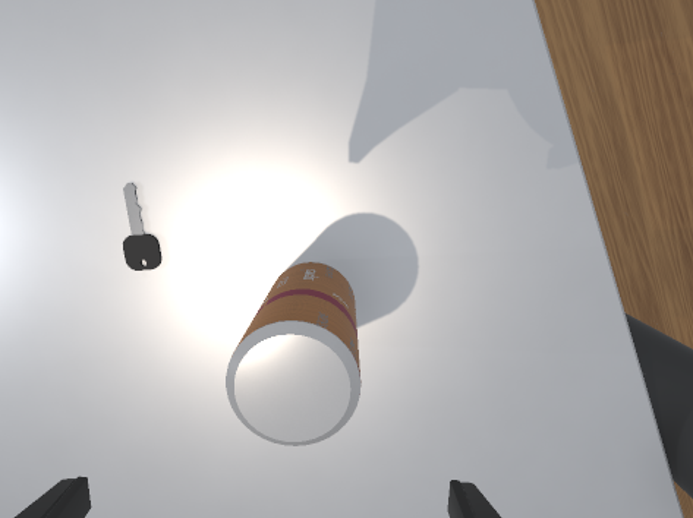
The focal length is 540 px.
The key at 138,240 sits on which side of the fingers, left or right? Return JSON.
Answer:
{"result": "left"}
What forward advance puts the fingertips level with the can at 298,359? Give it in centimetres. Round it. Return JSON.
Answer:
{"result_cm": 10}
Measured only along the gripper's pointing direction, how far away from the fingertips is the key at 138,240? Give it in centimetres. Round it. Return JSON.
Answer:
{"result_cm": 24}
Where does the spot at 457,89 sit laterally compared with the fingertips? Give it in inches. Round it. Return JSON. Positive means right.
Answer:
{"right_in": 3}
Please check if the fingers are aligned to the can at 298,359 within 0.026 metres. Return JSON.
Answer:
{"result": true}
